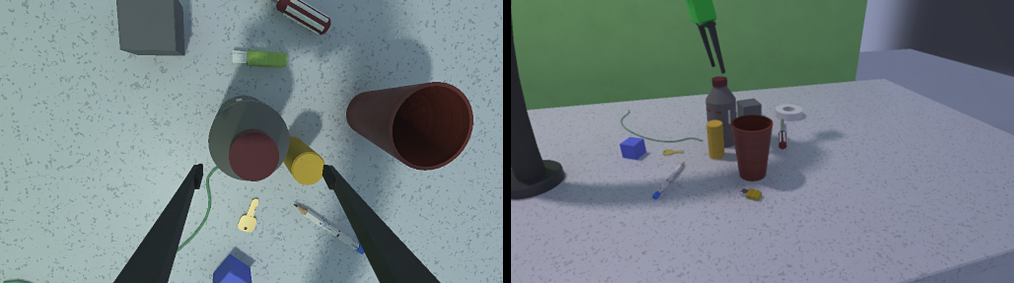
> Guess how far the key @ (249, 218) is from the lens. Round it. Reply in plain English.
That's 32 centimeters.
> Depth to the point at (181, 1), please. Round it. Reply in plain English.
The point at (181, 1) sits about 27 centimeters away.
> Please tell me the depth of the cup @ (416, 123) as seen from the camera. Round it. Reply in plain English.
Its depth is about 26 centimeters.
> What depth would a depth sensor at the camera report for the screwdriver @ (282, 2)? Round it. Reply in plain English.
The camera is 26 centimeters from the screwdriver @ (282, 2).
> I want to know how far the point at (277, 117) is from the camera. Round it. Reply in plain English.
Close to 20 centimeters.
